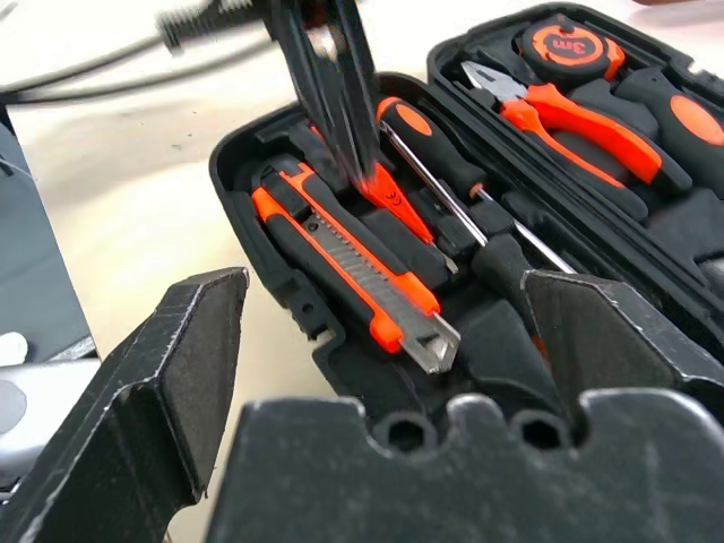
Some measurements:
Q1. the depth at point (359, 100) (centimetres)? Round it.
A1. Looks like 17 centimetres.

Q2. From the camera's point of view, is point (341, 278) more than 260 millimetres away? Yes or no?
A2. no

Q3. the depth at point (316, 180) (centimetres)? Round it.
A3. I'd estimate 24 centimetres.

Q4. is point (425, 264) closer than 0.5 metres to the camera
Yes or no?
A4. yes

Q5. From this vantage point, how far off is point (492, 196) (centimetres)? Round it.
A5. Close to 24 centimetres.

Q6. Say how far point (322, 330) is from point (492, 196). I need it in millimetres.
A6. It comes to 116 millimetres.

